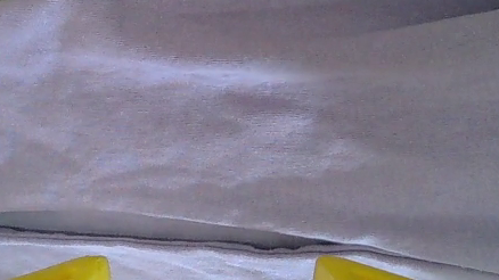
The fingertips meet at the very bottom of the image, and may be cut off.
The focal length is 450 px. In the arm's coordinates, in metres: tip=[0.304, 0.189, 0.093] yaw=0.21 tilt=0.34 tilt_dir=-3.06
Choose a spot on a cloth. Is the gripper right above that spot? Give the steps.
Cloth: at (210, 131)
Going straight down, the gripper lands at: (282, 129)
Gap right in the picture ≈ -0.028 m
Gap up in the picture ≈ -0.004 m
Picture right, in the arm's axes = (cos(yaw), sin(yaw)) = (cos(0.21), sin(0.21)) = (0.978, 0.208)
Picture up, in the arm's axes = (-sin(yaw), cos(yaw)) = (-0.208, 0.978)
Move = gap right · picture right + gap up · picture up = -0.028 · (0.978, 0.208) + (-0.004) · (-0.208, 0.978) = (-0.027, -0.010) m
Goal = tip + move = (0.304, 0.189) + (-0.027, -0.010) = (0.277, 0.179) m
Length of the move = √((-0.027)² + (-0.010)²) = 0.029 m
Lined up (within 0.02 m)? 0.029 ≥ 0.02, so no
